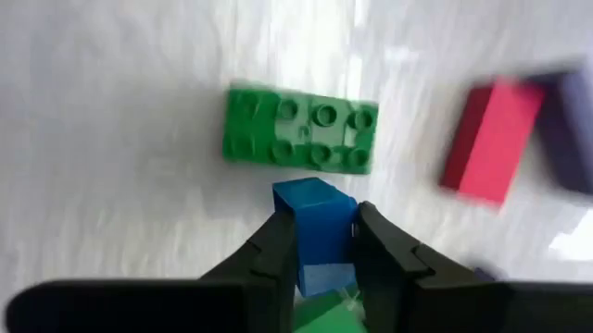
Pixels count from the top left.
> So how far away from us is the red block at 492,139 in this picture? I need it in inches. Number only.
5.8
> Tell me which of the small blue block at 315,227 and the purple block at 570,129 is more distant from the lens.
purple block
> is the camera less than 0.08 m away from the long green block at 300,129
No.
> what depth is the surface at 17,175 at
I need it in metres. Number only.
0.125
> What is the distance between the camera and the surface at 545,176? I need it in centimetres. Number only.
17.4
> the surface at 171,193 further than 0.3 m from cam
No.
